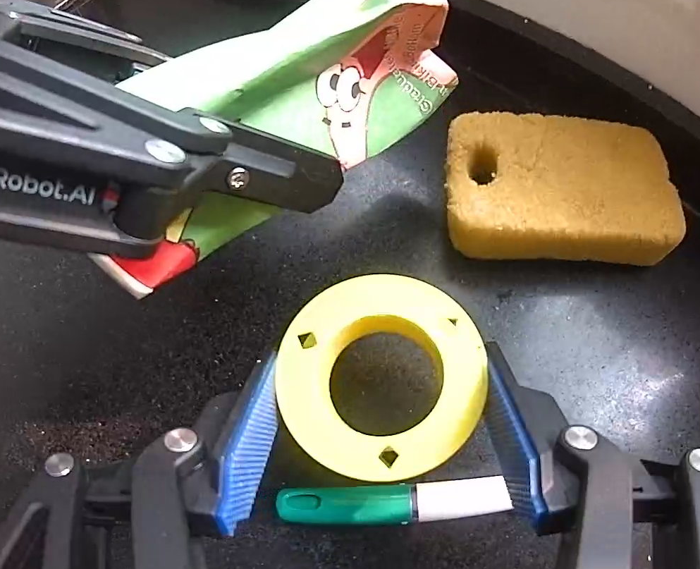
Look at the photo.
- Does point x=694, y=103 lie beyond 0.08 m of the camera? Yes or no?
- yes
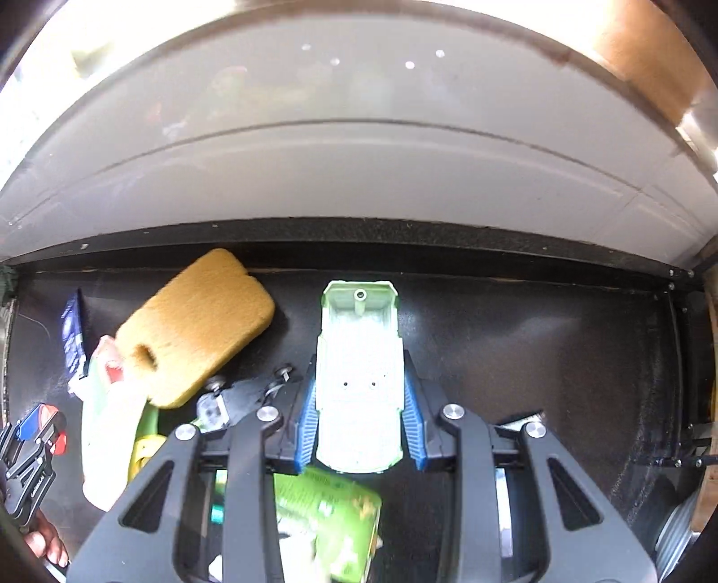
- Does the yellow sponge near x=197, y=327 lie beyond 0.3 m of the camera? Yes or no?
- no
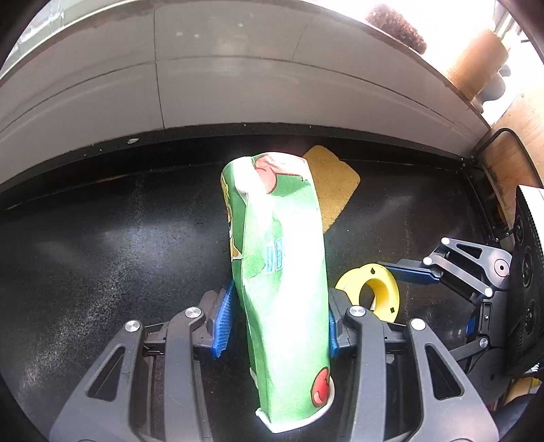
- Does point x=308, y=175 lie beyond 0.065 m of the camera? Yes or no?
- yes
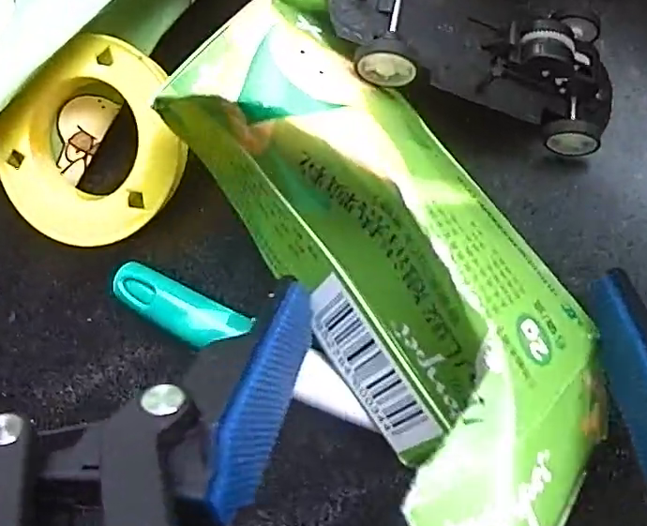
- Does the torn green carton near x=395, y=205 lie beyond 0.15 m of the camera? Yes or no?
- no
